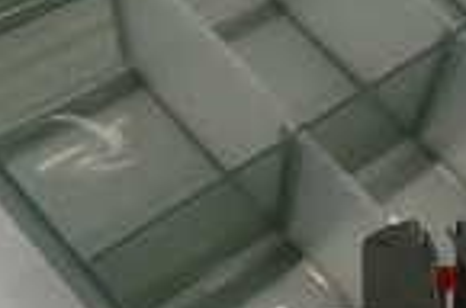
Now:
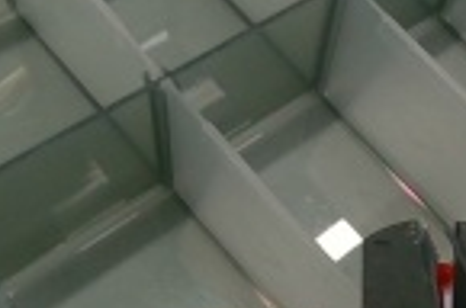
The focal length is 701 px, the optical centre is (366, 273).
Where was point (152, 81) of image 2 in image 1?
[288, 135]
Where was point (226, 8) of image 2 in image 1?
[323, 58]
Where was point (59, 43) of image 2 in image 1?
[174, 94]
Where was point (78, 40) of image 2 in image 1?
[200, 92]
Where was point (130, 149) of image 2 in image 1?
[257, 197]
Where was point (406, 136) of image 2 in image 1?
out of view
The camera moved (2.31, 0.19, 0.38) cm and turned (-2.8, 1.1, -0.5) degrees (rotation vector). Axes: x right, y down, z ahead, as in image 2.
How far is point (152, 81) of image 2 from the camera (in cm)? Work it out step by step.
In image 1: (288, 135)
Lens distortion: small
With the camera's turn undone = (288, 135) rotated by (2.8, -1.1, 0.5) degrees = (275, 98)
Shift in x = 275 - 152 = 123 px
Pixels from centre = 275 - 366 = -91 px
Depth = (focal length · move right - pixels from centre · move ahead) / shift = (701 · 2.31 - (-91) · 0.38) / 123 = (1619.31 - (-34.58)) / 123 = 1653.89 / 123 = 13.4 cm
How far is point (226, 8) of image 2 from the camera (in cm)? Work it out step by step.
In image 1: (323, 58)
Lens distortion: small
With the camera's turn undone = (323, 58) rotated by (2.8, -1.1, 0.5) degrees = (311, 19)
Shift in x = 311 - 226 = 85 px
Pixels from centre = 311 - 366 = -55 px
Depth = (focal length · move right - pixels from centre · move ahead) / shift = (701 · 2.31 - (-55) · 0.38) / 85 = (1619.31 - (-20.9)) / 85 = 1640.21 / 85 = 19.3 cm
